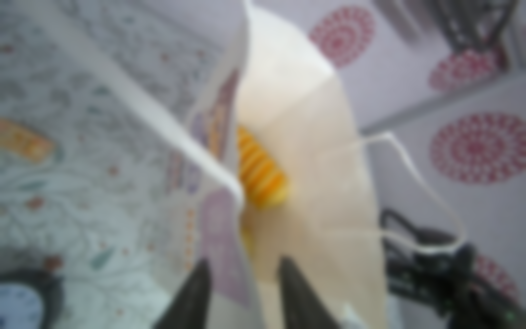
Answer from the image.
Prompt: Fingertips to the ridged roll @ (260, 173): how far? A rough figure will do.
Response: 15 cm.

